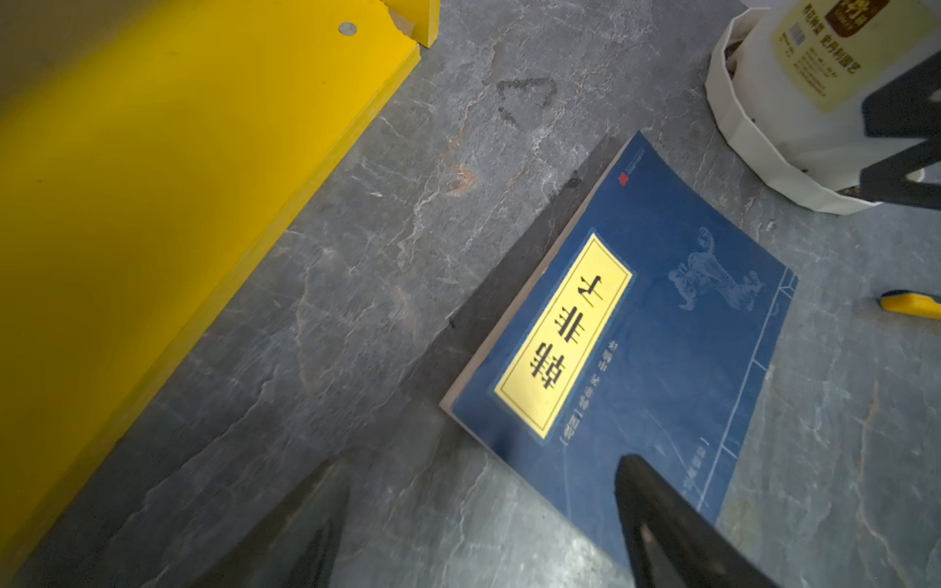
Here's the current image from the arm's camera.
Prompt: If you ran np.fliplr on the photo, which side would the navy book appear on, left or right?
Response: Left

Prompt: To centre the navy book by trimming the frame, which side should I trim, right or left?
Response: Left

